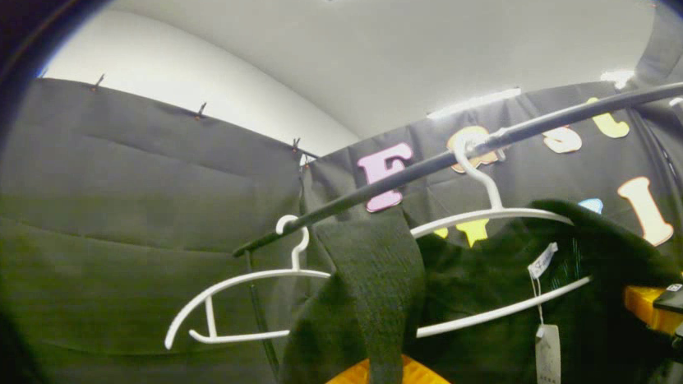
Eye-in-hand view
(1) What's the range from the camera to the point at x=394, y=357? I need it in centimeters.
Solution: 10.4 centimeters
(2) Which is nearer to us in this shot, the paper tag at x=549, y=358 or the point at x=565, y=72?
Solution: The paper tag at x=549, y=358
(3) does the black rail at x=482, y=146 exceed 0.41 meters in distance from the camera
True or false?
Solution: False
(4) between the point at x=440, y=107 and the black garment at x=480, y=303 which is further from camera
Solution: The point at x=440, y=107
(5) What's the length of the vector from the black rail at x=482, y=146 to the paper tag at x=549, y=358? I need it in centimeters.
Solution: 26.2 centimeters
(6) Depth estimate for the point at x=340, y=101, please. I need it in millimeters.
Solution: 2775 millimeters
